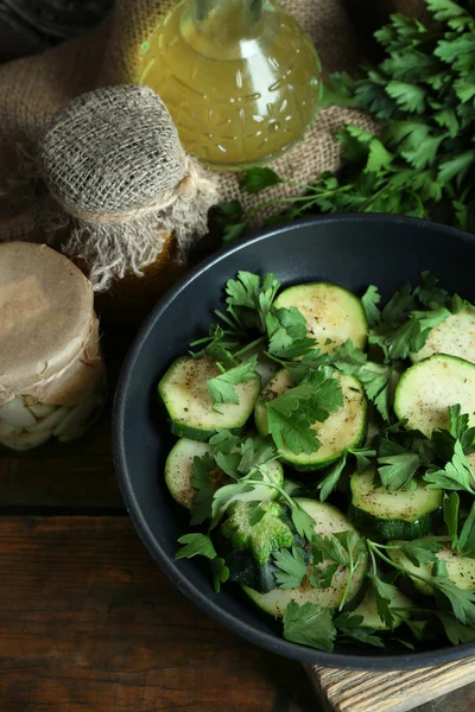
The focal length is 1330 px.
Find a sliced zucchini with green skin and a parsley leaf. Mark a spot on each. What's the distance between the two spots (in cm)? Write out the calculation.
Sliced zucchini with green skin: pixel (305, 590), depth ~ 66.2 cm
Parsley leaf: pixel (303, 411), depth ~ 67.9 cm
Offset in the image plane ~ 8.9 cm
Depth offset = 67.9 - 66.2 = 1.7 cm
Total distance = sqrt(offset in the image plane**2 + depth offset**2) = sqrt(8.9**2 + 1.7**2) = 9.1 cm
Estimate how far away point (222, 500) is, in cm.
66.5
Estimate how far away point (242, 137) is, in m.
0.792
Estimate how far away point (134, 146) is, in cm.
70.7
